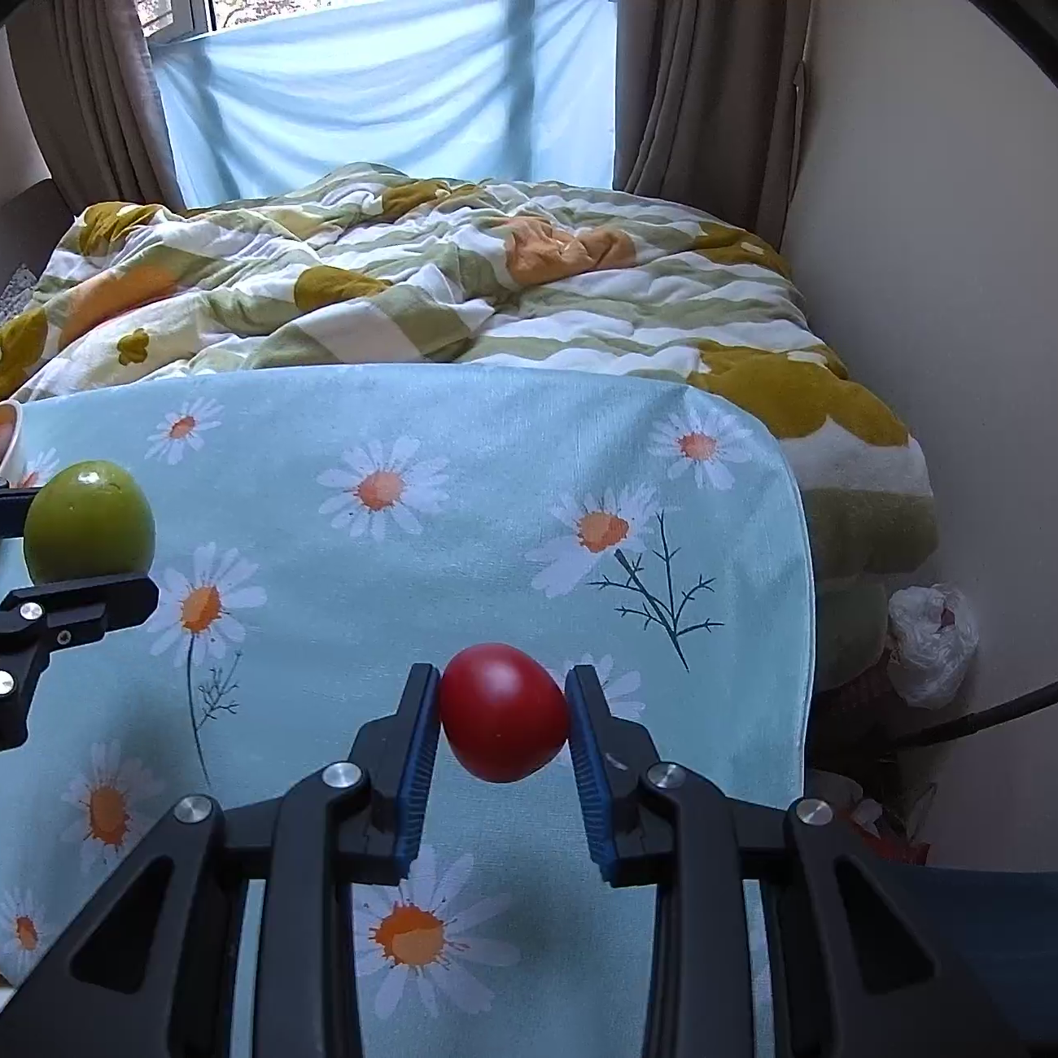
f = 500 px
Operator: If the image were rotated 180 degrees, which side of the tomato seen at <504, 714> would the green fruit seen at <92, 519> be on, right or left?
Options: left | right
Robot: right
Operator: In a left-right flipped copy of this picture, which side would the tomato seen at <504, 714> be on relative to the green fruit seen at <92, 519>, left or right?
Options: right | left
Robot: left
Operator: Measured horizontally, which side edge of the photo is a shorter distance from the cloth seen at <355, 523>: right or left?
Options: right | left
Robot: left
